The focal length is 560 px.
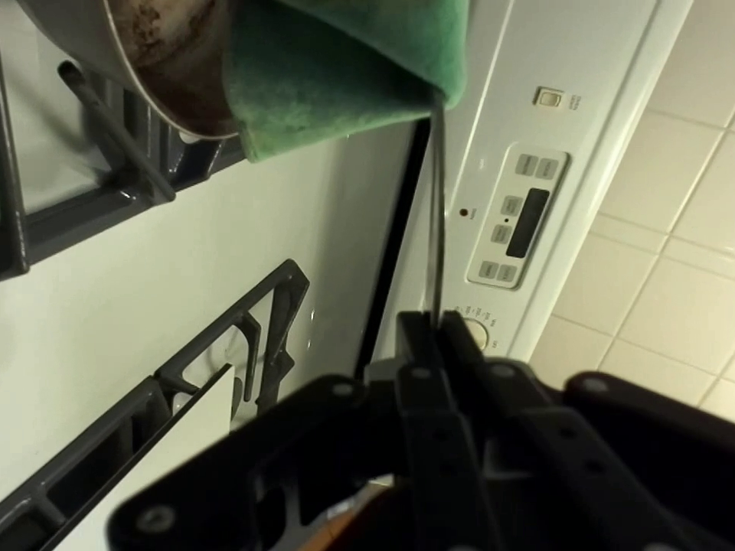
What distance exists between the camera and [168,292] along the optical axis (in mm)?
384

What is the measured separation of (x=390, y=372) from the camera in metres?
0.14

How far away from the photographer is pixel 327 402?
0.374 feet

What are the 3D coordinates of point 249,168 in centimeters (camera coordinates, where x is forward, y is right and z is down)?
(42.7, -9.1, -8.2)

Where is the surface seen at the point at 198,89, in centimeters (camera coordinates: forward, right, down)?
(24.1, -7.4, -8.1)

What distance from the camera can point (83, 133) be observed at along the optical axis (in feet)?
0.90

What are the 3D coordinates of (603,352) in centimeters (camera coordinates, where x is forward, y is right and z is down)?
(68.9, 28.1, 9.2)

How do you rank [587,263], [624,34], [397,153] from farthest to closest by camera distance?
[587,263], [397,153], [624,34]

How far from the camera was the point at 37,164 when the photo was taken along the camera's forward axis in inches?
9.94

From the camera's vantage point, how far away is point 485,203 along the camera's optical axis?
53.0 centimetres

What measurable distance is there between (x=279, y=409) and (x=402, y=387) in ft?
0.09

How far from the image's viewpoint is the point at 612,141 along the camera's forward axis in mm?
493

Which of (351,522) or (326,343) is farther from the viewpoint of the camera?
(326,343)

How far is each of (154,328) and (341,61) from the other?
291mm

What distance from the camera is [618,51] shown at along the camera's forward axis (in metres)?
0.45

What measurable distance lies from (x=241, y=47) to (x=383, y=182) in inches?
17.19

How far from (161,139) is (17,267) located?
11.0 cm

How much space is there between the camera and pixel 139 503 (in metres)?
0.09

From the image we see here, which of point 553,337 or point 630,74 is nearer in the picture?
point 630,74

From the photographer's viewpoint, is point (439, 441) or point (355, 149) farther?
point (355, 149)

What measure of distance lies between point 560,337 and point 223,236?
1.479 feet

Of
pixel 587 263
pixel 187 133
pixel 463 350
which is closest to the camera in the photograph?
pixel 463 350

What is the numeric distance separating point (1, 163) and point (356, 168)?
0.40m
